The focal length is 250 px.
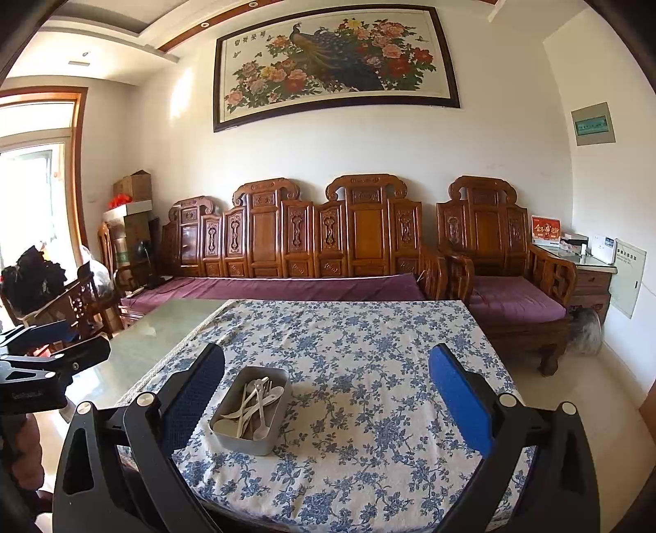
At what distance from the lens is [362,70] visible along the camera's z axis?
1.287 metres

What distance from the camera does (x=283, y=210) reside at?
1.671 m

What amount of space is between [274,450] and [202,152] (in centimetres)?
208.4

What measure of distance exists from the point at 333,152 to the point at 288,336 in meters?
1.287

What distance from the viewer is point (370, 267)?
158.8 cm

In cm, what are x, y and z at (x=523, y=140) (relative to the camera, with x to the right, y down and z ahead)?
(141.5, -98.0, 119.6)

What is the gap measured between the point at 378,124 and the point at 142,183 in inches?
82.21

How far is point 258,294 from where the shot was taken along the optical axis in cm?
142.9

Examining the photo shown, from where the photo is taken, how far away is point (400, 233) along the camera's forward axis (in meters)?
1.529

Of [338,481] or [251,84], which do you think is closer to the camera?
[338,481]

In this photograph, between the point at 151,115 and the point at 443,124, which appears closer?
the point at 443,124

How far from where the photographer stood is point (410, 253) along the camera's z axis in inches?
60.11

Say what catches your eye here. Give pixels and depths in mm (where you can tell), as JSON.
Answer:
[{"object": "carved wooden bench", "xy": [295, 242], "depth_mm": 1675}, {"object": "matching armchair", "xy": [497, 262], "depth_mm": 1387}, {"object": "window", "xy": [29, 192]}, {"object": "framed peacock painting", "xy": [336, 68], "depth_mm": 1310}]

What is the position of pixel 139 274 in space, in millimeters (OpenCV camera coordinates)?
(-1520, -18, 1641)

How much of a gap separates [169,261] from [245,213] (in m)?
0.885

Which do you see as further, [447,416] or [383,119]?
[383,119]

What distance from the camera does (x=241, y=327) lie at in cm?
83.9

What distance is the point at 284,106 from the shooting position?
147.5 centimetres
